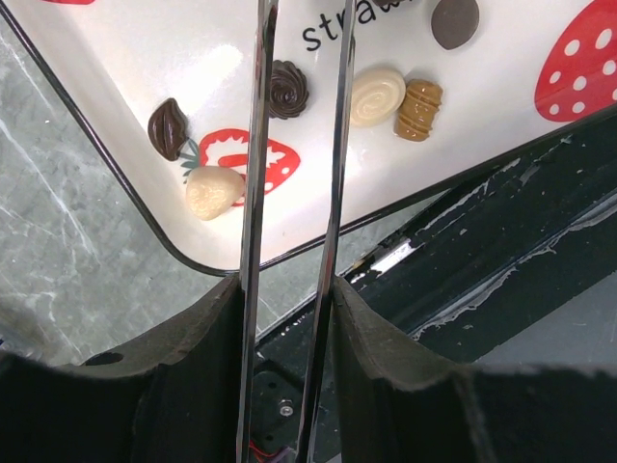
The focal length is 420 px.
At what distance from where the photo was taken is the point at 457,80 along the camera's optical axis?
0.227m

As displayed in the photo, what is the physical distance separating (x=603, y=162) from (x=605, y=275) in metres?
0.082

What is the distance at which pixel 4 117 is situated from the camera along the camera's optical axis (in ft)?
0.742

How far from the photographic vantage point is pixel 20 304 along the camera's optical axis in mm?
277

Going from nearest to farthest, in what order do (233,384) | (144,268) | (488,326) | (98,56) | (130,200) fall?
(233,384) < (98,56) < (130,200) < (144,268) < (488,326)

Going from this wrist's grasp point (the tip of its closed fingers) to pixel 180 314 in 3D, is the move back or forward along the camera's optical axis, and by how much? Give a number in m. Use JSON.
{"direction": "back", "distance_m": 0.047}

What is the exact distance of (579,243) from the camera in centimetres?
27.4

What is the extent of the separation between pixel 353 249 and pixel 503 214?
99mm

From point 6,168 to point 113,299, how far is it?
0.336 feet

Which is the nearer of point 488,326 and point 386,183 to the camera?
point 386,183

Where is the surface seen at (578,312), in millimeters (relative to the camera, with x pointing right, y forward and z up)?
(196, 300, -58)

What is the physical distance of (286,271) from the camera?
27.8cm

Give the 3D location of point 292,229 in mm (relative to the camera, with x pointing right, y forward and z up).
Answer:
(-10, 254, 1)

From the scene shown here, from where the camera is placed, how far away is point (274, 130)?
234mm

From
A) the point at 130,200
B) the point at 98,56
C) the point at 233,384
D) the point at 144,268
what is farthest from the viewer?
the point at 144,268

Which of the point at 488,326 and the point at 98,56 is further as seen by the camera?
the point at 488,326

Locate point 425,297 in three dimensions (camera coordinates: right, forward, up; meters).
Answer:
(0.081, 0.290, -0.046)

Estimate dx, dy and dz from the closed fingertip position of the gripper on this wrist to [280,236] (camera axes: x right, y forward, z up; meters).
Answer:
(-0.010, 0.106, 0.015)

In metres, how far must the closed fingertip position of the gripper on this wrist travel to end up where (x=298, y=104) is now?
0.107

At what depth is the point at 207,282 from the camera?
0.278m

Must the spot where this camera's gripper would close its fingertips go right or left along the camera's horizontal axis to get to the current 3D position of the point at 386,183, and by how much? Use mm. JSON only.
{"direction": "right", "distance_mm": 53}

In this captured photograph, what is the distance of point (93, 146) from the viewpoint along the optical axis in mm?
236

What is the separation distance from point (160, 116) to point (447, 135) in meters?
0.160

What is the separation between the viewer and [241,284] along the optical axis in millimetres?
131

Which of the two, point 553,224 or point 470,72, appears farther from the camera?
point 553,224

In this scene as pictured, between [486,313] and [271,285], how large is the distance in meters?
0.153

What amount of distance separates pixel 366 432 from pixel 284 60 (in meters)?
0.201
